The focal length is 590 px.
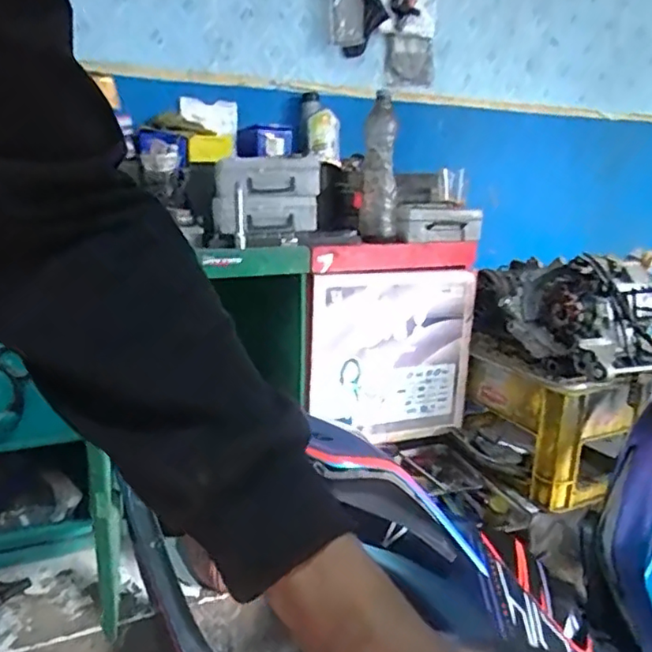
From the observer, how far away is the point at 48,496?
1.035 meters

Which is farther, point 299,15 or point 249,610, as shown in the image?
point 299,15

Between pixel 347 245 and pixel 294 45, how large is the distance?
528 millimetres

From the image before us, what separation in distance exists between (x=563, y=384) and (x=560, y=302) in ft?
0.524

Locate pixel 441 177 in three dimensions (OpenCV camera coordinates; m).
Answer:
(0.249, -0.318, 1.261)

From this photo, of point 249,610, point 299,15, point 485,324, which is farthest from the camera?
point 485,324

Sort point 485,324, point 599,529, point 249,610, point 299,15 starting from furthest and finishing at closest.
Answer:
1. point 485,324
2. point 299,15
3. point 599,529
4. point 249,610

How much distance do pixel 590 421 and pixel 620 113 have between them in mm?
970

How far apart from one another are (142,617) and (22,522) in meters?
0.311

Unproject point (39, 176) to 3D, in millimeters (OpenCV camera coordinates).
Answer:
(-132, -69, 270)

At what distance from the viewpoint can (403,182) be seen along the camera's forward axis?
4.480 feet

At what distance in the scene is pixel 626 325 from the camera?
1137 millimetres

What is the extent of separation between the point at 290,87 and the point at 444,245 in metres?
0.529

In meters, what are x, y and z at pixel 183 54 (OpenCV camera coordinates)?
(-0.308, -0.586, 1.268)

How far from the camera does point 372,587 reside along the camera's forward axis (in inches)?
9.26

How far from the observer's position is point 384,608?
229mm

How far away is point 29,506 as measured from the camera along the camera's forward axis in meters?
1.013

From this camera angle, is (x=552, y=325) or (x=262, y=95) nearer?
(x=552, y=325)

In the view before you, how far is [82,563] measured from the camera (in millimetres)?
1012

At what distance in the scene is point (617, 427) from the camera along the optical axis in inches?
46.58

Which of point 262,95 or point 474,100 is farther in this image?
point 474,100

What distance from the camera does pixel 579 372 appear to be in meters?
1.145

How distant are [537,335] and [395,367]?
29.6 centimetres
